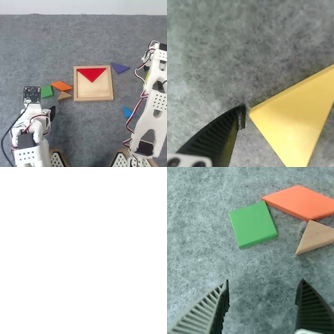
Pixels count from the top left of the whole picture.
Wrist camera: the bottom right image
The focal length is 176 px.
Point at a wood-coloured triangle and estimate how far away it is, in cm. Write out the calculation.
Pixel: (321, 236)
Edge pixels: (314, 221), (322, 246)
Size in pixels = √((322 − 314)² + (246 − 221)²) = 26 px
Actual size ≈ 2.1 cm
Depth = focal length × actual size / size in pixels = 176 × 2.1 / 26 = 14.2 cm
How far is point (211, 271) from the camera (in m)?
0.144
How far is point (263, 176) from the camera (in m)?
0.159
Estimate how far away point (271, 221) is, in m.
0.142
